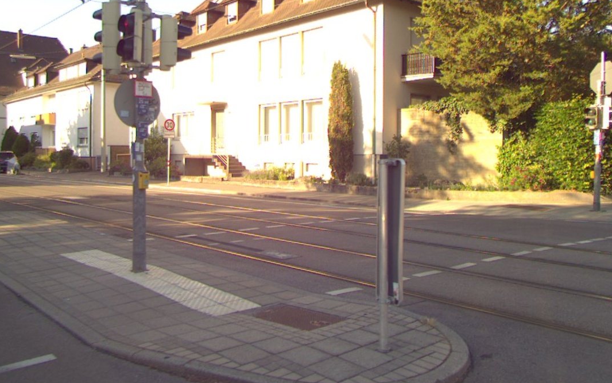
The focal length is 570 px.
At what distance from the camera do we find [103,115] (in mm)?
40693

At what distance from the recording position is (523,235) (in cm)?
1059

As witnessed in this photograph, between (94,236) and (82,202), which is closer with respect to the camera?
(94,236)

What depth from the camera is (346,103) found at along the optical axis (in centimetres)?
2349

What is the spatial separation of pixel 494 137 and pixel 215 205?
421 inches

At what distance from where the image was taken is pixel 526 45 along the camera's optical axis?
2131cm

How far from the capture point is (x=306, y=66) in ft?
85.7

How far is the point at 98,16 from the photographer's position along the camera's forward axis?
258 inches

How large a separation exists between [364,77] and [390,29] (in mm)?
2069

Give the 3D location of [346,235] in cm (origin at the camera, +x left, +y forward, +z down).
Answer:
(-68, 1028, 73)

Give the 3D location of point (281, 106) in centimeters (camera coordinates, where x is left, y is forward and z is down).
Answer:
(121, 2747, -397)

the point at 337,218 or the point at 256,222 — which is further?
the point at 337,218

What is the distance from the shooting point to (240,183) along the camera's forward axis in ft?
85.1

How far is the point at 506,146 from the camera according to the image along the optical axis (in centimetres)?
2052

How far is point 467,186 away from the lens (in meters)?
19.3

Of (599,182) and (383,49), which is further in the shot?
(383,49)

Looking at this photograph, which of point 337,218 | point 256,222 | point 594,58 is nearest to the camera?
point 256,222

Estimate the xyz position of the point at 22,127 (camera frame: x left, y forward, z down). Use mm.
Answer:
(29215, 55617, -6228)

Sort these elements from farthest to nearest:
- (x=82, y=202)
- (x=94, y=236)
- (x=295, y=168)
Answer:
(x=295, y=168) > (x=82, y=202) > (x=94, y=236)

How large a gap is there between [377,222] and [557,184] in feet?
32.3

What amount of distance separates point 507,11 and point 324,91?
8232mm

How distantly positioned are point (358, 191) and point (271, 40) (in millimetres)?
10265

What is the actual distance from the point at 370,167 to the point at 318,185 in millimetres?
2323
